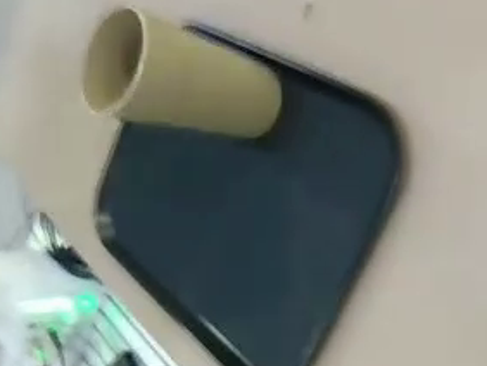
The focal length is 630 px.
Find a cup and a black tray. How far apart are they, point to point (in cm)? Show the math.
Cup: pixel (152, 73), depth ≈ 41.3 cm
Black tray: pixel (249, 237), depth ≈ 54.1 cm
Offset across the image ≈ 12.8 cm
Depth offset = 54.1 - 41.3 = 12.8 cm
Straight-line distance = sqrt(offset across the image^2 + depth offset^2) = sqrt(12.8^2 + 12.8^2) = 18.1 cm
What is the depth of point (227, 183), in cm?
56.6
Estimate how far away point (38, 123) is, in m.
0.825
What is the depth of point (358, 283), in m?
0.473
